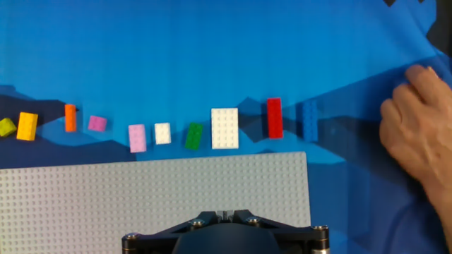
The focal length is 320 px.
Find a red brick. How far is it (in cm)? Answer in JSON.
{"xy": [274, 117], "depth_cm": 38.0}
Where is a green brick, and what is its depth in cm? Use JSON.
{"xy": [193, 136], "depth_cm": 38.2}
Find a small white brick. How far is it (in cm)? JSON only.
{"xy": [162, 132], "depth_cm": 38.4}
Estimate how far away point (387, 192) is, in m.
0.39
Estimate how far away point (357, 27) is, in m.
0.39
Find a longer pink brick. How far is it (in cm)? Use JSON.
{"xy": [138, 138], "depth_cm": 38.5}
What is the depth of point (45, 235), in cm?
39.6
